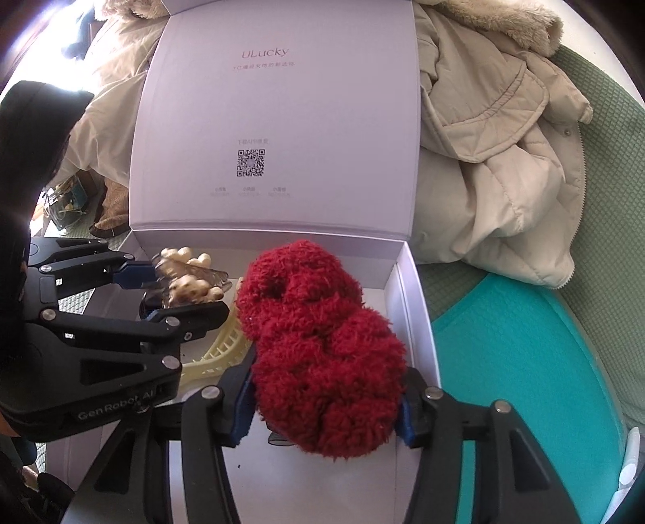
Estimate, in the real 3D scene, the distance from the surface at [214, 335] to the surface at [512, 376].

approx 25.0 cm

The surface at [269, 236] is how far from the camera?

Approximately 16.8 cm.

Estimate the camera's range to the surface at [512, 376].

Estimated at 15.7 cm.

